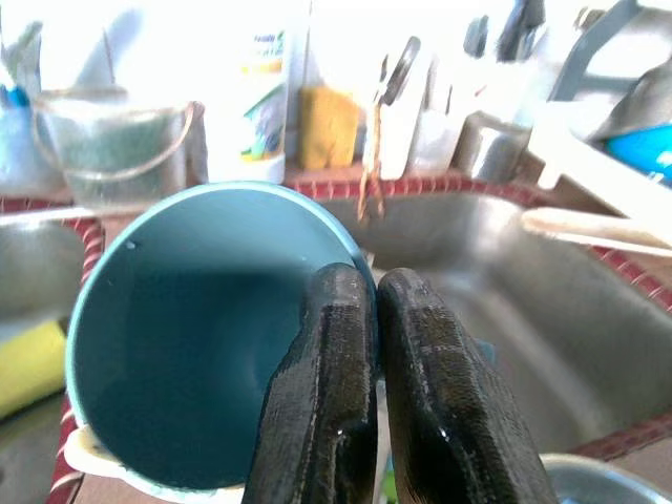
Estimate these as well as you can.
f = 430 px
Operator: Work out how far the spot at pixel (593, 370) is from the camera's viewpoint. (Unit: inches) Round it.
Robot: It's 18 inches away.
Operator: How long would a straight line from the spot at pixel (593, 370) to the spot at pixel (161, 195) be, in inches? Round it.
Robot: Around 19 inches.
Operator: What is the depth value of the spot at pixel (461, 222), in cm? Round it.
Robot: Depth: 57 centimeters.
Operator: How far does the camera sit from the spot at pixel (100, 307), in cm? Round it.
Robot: That's 11 centimeters.
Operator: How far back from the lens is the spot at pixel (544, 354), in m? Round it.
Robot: Around 0.51 meters.
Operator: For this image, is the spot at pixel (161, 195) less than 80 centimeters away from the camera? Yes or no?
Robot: yes
